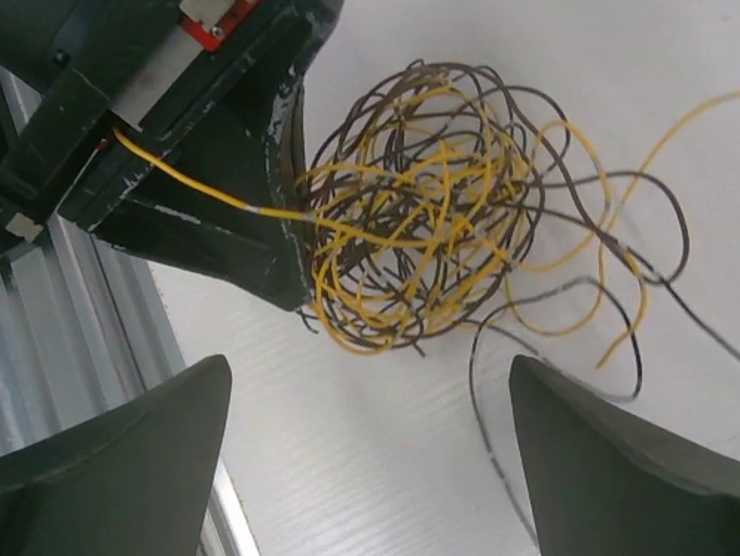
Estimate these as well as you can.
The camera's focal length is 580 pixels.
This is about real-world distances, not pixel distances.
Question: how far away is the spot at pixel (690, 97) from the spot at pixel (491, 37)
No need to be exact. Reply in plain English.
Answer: approx 98 millimetres

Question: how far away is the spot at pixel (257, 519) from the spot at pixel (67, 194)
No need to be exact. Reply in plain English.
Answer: approx 181 millimetres

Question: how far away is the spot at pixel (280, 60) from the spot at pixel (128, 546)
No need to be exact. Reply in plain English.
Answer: approx 100 millimetres

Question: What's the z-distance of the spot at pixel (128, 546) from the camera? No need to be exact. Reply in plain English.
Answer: Depth: 91 millimetres.

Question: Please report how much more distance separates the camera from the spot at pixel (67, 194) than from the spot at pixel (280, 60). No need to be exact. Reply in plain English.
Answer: Estimated 25 millimetres.

